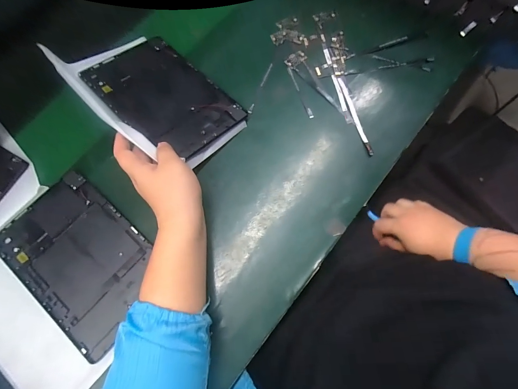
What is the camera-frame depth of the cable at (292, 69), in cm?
47.5
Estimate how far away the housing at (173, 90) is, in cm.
45.6
